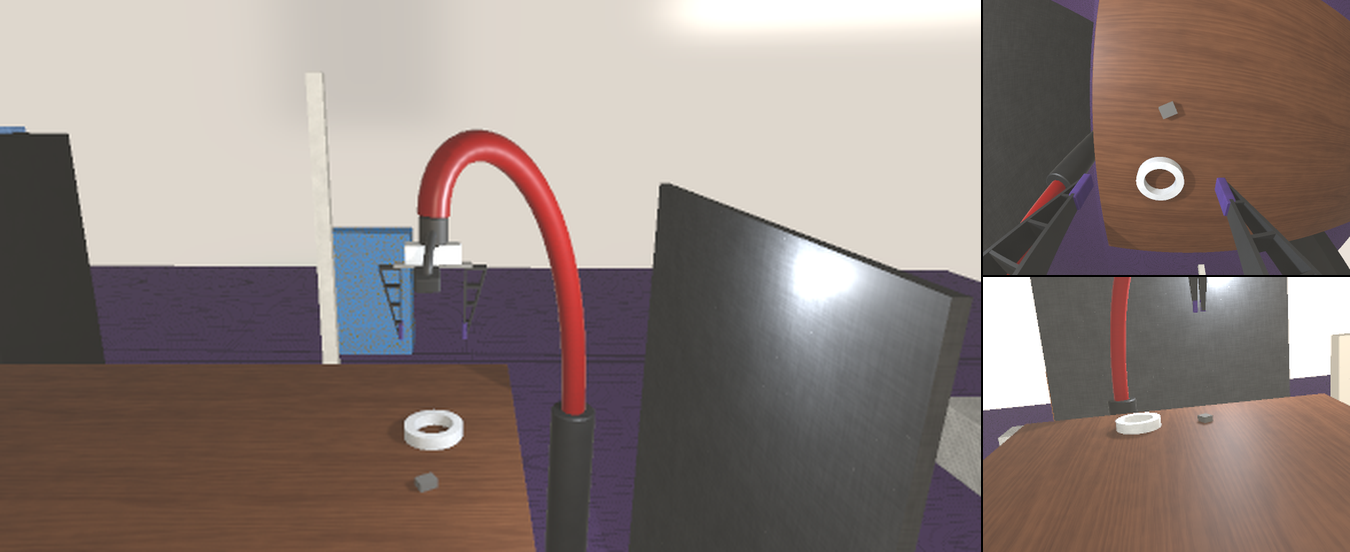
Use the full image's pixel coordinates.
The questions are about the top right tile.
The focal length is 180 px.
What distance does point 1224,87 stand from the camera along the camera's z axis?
356mm

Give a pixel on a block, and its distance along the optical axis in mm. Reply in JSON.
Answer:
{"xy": [1168, 110], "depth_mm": 359}

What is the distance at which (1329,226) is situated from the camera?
0.58 metres

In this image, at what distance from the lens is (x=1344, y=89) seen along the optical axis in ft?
1.12

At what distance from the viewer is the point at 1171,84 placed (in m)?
0.35

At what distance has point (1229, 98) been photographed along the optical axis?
14.34 inches

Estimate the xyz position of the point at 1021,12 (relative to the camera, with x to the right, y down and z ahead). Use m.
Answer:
(-0.477, -0.414, 0.359)

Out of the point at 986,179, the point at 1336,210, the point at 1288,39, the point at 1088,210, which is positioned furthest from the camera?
the point at 1088,210

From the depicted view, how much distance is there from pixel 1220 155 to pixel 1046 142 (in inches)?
27.87

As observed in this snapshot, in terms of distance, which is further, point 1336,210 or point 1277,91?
point 1336,210

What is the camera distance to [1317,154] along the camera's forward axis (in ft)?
1.38

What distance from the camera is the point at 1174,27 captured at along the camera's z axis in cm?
31.1

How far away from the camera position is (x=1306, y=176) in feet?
1.47

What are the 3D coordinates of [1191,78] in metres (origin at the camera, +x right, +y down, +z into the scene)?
(0.051, -0.119, 0.350)

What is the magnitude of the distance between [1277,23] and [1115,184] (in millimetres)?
556

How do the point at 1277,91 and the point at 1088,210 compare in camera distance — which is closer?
the point at 1277,91

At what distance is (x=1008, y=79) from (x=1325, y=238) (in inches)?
94.83

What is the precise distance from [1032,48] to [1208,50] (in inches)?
24.17
